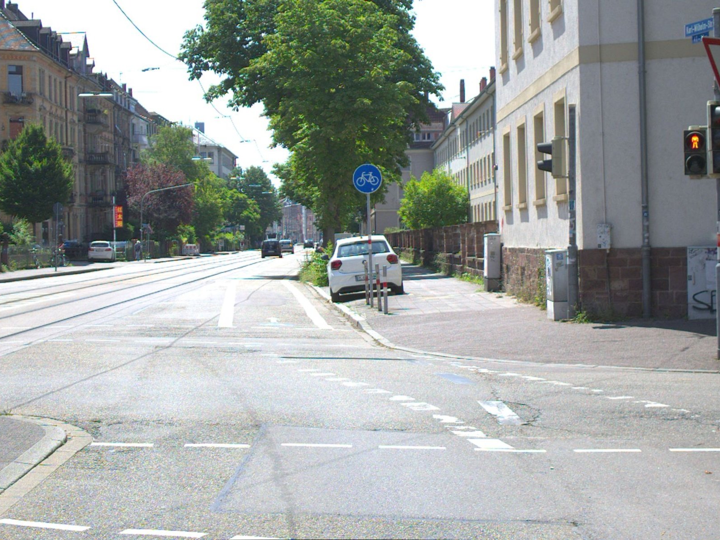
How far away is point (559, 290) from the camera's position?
1046 inches

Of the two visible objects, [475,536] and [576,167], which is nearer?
[475,536]

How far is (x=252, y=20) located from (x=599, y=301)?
3852 centimetres

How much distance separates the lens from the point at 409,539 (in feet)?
26.1

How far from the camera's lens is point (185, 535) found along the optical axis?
8.02 meters

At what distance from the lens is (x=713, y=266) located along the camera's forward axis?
2240cm

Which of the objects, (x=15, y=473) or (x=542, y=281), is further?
(x=542, y=281)

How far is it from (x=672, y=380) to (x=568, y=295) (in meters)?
7.39

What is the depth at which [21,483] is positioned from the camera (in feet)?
31.1

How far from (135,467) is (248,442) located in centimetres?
141

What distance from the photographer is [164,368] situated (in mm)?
17802

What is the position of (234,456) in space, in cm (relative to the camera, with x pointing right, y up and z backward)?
(-88, -130, -1079)

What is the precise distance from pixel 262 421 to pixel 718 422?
3.72 m

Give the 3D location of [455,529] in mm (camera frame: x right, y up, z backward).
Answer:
(512, -1387, -8300)

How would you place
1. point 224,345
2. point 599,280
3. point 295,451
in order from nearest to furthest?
point 295,451 < point 224,345 < point 599,280

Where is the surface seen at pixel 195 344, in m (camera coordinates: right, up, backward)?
(-2.33, -1.06, -21.77)

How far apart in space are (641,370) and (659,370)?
0.66ft

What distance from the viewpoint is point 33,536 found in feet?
26.1

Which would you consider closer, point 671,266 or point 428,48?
point 671,266

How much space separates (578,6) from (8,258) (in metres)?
52.7

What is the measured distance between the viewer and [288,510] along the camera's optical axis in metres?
8.70

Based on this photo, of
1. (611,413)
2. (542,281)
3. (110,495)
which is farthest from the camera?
(542,281)

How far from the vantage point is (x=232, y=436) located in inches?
460
